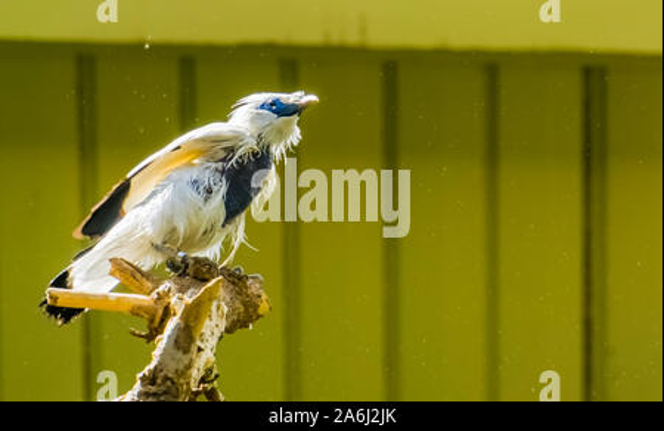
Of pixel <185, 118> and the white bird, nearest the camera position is the white bird.
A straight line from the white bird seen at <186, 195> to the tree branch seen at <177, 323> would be 14.1 centimetres long.
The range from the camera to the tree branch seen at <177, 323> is 86.1 centimetres.
